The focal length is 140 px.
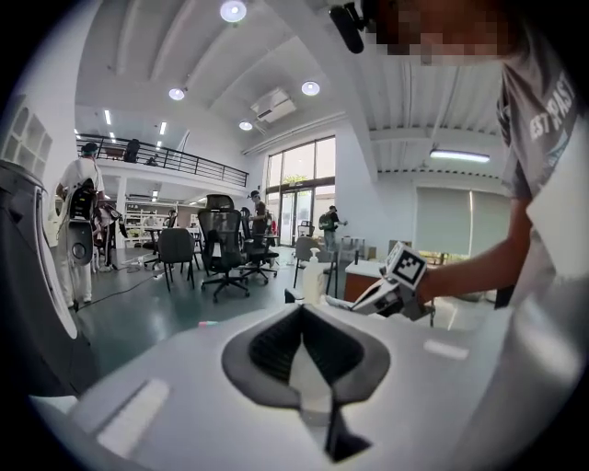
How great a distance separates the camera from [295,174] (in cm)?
549.9

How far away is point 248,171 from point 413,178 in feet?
22.980

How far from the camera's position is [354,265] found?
62.31 inches

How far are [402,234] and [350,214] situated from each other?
1634 mm

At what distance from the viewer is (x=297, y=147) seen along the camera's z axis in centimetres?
540.8

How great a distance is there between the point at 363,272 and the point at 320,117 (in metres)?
5.333

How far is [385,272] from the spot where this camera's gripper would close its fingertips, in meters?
0.268

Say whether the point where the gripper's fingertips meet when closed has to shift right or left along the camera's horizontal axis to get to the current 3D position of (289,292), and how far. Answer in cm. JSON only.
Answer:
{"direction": "left", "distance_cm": 4.0}

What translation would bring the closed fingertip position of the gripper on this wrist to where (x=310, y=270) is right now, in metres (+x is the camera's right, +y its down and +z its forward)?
(0.045, 0.103, 0.488)

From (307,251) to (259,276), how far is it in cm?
125.9

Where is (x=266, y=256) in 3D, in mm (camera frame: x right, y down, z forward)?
(-496, 321, 2103)

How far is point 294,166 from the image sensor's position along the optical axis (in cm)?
553.2

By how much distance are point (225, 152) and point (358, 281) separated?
7.251 metres

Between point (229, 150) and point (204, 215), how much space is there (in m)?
6.179

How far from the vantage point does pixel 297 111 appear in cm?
438.7

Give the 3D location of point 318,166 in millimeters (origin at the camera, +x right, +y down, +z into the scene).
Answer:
(773, -2613, 4939)

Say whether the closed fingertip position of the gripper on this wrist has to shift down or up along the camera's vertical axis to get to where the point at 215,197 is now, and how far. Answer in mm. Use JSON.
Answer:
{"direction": "up", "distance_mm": 457}

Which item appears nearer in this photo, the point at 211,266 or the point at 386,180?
the point at 211,266

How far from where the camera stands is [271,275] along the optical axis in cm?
239.2

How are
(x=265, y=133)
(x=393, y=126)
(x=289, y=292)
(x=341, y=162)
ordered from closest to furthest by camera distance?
(x=289, y=292) → (x=393, y=126) → (x=341, y=162) → (x=265, y=133)

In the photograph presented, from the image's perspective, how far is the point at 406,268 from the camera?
0.220 metres

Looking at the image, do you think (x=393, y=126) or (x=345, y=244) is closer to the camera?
(x=393, y=126)

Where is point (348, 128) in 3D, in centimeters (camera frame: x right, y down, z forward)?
(172.3, -372.2, 395.8)

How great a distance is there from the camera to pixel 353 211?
405.5cm

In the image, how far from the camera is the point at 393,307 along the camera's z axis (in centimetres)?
25.8

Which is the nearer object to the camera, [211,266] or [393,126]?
[211,266]

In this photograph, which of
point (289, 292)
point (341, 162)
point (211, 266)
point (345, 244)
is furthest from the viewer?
point (341, 162)
